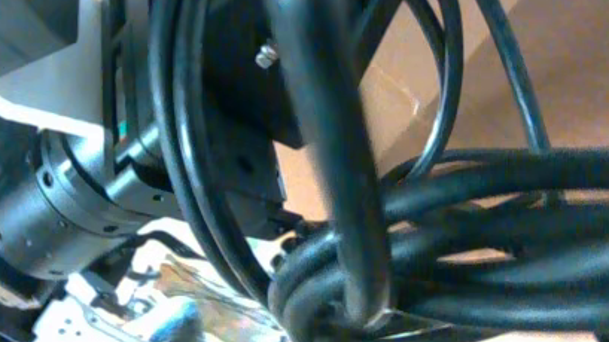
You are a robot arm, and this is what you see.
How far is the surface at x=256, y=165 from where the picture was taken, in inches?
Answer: Approximately 5.7 in.
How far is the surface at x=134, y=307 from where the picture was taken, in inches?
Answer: Approximately 85.4 in.
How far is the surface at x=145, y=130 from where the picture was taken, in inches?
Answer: Approximately 4.5 in.
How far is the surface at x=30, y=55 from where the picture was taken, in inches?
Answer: Approximately 3.9 in.
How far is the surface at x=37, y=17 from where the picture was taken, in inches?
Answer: Approximately 3.7 in.
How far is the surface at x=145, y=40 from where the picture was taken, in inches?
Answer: Approximately 5.0 in.
